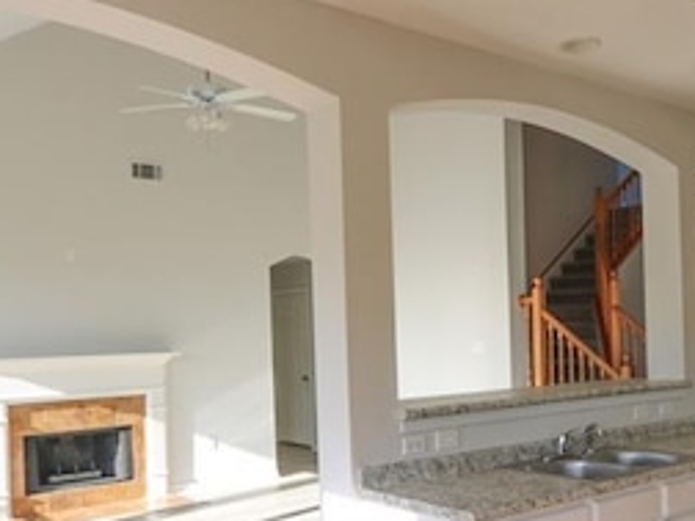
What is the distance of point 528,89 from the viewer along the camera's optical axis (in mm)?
3944

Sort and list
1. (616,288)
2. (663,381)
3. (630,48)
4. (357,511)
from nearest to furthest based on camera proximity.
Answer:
(357,511) → (630,48) → (663,381) → (616,288)

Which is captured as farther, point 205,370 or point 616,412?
point 205,370

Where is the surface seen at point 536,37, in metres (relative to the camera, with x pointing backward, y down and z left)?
(-3.59, -0.92, -0.79)

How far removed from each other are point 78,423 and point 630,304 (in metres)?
5.21

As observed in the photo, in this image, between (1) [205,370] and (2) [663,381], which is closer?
(2) [663,381]

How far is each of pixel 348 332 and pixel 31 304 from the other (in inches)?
203

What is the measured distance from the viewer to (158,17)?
2.89 m

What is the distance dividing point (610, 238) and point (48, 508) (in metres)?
5.52

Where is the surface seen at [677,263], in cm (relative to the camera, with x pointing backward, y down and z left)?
(-458, 2, -180)

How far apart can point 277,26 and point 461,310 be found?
555 cm

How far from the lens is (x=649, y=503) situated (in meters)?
3.26

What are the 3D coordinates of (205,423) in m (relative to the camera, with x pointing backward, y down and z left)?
(-8.42, 1.58, 1.34)

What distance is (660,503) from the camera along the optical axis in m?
3.30

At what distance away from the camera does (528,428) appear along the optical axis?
378 centimetres

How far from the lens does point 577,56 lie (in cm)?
385

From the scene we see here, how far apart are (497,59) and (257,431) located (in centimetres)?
569

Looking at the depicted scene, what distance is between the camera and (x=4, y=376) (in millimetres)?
7342

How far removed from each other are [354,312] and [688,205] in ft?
7.80

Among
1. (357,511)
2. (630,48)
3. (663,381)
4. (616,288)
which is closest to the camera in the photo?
(357,511)

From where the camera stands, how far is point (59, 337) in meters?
7.75

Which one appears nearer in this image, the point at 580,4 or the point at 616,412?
the point at 580,4

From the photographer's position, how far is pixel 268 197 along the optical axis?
8.92 meters
